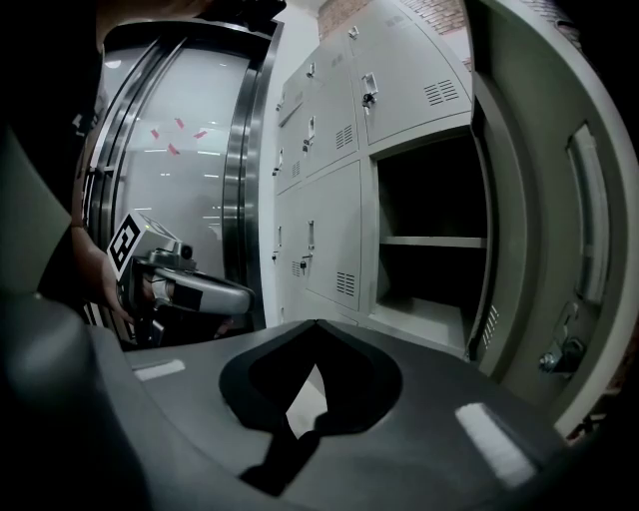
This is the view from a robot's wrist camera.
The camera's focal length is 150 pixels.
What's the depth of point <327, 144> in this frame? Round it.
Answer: 45cm.
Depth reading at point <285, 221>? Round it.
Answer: 71cm.
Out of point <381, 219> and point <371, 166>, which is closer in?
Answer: Point <371, 166>.
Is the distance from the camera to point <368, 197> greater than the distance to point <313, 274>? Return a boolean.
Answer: False
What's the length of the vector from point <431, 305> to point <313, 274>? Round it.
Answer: 41cm.
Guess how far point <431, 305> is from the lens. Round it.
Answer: 39cm.
